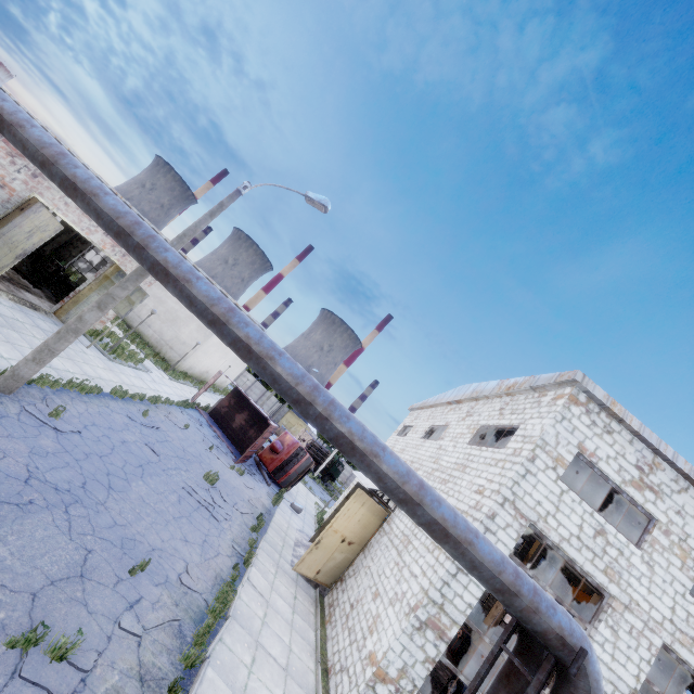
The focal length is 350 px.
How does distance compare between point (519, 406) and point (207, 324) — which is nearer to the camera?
point (207, 324)

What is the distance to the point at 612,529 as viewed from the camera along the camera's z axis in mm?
9742

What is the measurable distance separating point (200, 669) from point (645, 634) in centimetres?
1114

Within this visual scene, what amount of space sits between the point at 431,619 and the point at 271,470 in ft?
55.8

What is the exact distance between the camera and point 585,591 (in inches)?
1024

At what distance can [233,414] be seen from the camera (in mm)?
25406

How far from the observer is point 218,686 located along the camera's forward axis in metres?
6.64

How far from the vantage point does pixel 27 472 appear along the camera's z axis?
7492 mm

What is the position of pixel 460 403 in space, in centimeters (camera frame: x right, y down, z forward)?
(619, 311, 1897)

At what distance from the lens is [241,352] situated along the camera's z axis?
554 centimetres

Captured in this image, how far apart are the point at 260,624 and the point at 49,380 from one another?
9811 millimetres

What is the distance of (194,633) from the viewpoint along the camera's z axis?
7.27 meters

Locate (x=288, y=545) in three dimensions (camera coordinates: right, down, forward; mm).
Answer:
(-2740, 9399, 16391)

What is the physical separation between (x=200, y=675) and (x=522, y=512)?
8.36 meters

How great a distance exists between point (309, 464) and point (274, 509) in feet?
21.3

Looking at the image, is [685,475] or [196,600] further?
[685,475]

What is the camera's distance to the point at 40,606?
5.40 metres

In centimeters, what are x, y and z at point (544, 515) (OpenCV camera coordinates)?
(551, 469, 966)

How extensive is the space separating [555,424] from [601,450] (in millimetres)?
1510

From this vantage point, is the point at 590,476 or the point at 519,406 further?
the point at 590,476

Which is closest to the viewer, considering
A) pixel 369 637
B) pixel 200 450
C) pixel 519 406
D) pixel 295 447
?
pixel 369 637

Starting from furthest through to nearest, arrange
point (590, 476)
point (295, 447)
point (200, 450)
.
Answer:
point (295, 447) → point (200, 450) → point (590, 476)

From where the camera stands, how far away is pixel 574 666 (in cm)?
482
